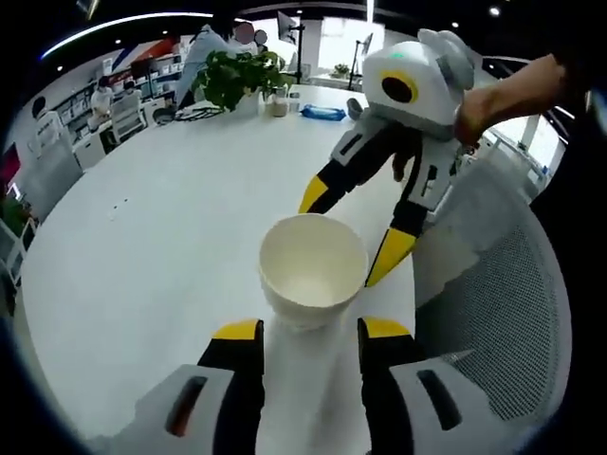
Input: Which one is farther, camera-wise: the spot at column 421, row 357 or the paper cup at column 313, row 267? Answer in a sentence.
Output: Seen from the camera, of the spot at column 421, row 357 and the paper cup at column 313, row 267 the further one is the paper cup at column 313, row 267.
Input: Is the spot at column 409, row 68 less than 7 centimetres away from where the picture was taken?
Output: no
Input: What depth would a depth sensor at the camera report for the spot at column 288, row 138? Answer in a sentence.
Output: The z-distance from the camera to the spot at column 288, row 138 is 54.1 centimetres.
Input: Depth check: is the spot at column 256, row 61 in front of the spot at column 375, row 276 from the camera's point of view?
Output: no
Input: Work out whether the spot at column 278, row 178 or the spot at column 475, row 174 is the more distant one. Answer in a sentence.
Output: Comparing the spot at column 475, row 174 and the spot at column 278, row 178, the more distant object is the spot at column 278, row 178.
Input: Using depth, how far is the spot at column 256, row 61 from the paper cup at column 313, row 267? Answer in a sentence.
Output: The 3D distance between the spot at column 256, row 61 and the paper cup at column 313, row 267 comes to 75.2 centimetres.
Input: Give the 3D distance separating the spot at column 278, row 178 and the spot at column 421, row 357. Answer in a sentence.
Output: Measured in 3D, the distance from the spot at column 278, row 178 to the spot at column 421, row 357 is 38.0 centimetres.
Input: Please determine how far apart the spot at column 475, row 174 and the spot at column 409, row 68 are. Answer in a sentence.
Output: Between the spot at column 475, row 174 and the spot at column 409, row 68, the distance is 27.7 centimetres.
